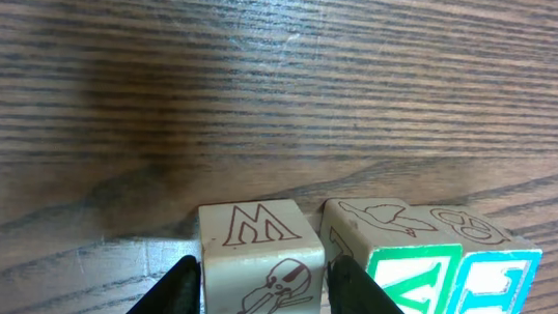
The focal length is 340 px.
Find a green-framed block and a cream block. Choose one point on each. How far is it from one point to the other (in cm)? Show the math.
Green-framed block: pixel (401, 268), depth ≈ 9.0 cm
Cream block: pixel (260, 268), depth ≈ 8.0 cm
Offset in the image plane ≈ 3.8 cm
Depth offset = 9.0 − 8.0 = 1.0 cm
Total distance = √(offset in the image plane² + depth offset²) = √(3.8² + 1.0²) = 3.9 cm
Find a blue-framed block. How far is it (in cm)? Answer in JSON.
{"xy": [496, 278], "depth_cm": 9.9}
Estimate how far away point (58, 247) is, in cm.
9.9
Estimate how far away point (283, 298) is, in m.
0.084
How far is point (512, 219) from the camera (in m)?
0.136
